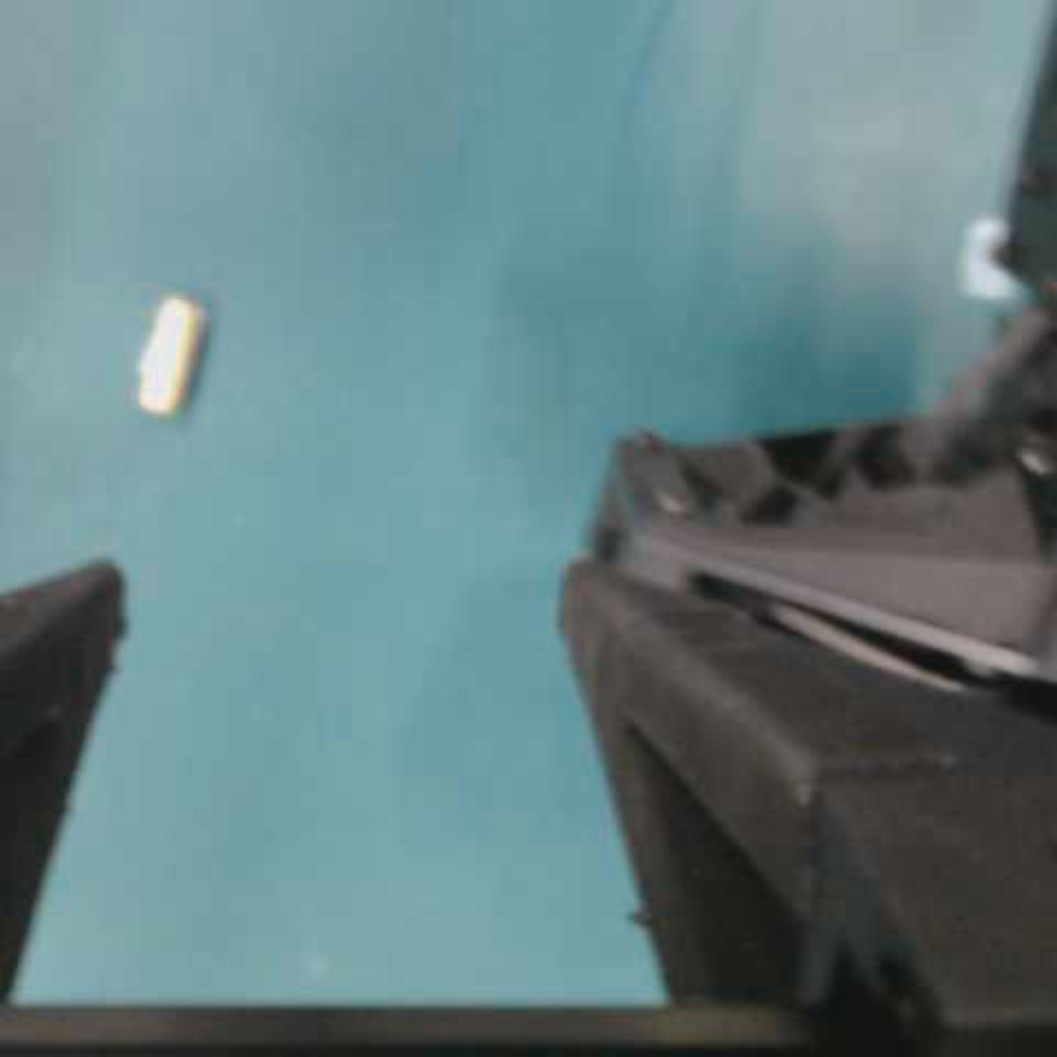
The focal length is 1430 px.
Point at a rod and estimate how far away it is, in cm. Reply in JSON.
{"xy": [170, 355], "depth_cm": 32.2}
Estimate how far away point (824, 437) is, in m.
0.298
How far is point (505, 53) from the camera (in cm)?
33.6
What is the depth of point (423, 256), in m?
0.330
